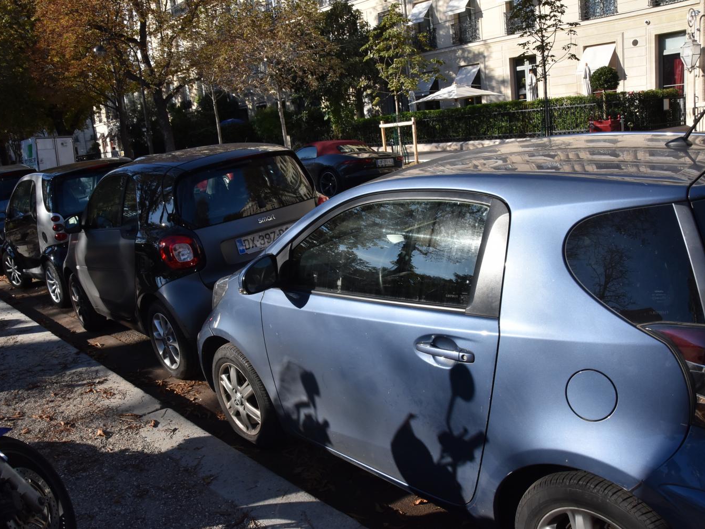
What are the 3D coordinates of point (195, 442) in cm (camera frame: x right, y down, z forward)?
(-96, 109, 409)

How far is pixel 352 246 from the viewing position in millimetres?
3309

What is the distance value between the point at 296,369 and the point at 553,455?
1527mm

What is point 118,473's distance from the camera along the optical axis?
3859 mm

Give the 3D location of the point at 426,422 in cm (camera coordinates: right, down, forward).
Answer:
(30, 65, 278)

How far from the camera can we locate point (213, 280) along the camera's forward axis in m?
5.15

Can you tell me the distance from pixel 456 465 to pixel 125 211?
167 inches

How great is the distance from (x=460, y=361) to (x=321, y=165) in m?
15.1

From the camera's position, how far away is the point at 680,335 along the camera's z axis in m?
2.07

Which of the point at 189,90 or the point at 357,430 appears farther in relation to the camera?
the point at 189,90

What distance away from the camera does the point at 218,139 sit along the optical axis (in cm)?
3826

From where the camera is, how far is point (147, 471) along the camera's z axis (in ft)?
12.6

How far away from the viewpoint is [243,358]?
12.8 feet

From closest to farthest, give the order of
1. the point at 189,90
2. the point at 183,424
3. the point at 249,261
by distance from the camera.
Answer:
the point at 183,424
the point at 249,261
the point at 189,90

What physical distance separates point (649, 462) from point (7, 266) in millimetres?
10101

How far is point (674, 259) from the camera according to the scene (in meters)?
2.15

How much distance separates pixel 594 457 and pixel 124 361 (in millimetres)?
5016

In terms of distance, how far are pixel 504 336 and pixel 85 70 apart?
2321 cm

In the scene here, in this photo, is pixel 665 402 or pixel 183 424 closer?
pixel 665 402

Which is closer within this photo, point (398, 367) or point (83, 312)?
point (398, 367)

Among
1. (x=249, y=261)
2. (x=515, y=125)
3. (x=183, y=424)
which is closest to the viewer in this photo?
(x=183, y=424)

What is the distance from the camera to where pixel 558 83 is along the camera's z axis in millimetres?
30200

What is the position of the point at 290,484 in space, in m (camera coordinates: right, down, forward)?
(-0.33, 1.17, 3.57)
